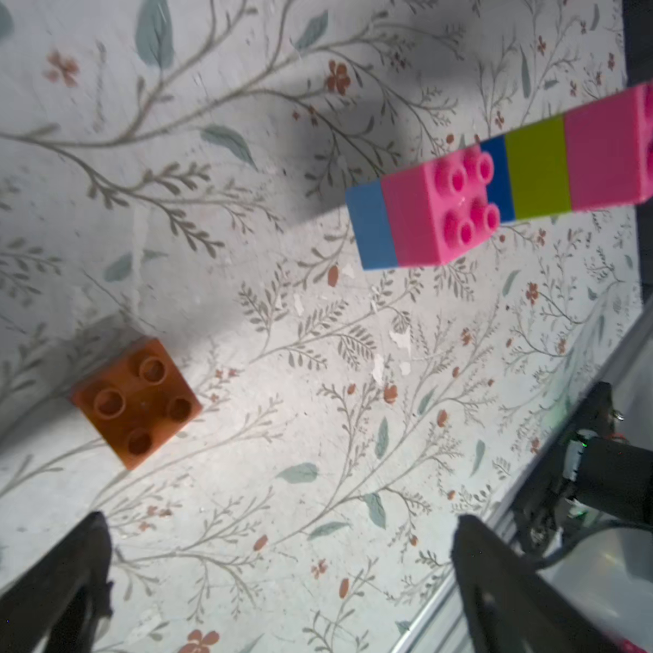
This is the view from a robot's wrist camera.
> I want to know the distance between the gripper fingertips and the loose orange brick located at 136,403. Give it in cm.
The distance separating the loose orange brick located at 136,403 from the fingertips is 7 cm.
